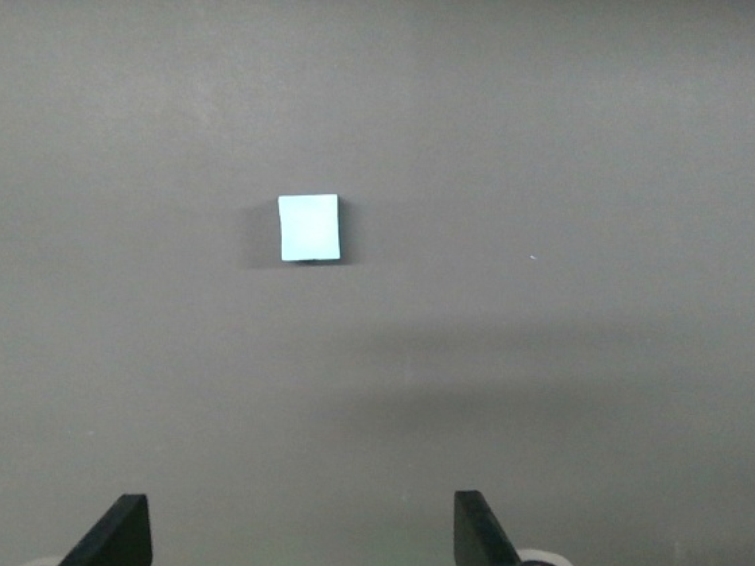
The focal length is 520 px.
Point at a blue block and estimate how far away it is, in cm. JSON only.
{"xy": [309, 227], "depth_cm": 50.3}
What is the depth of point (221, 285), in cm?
57.4
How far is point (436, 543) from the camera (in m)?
0.656
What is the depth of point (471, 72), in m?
0.521
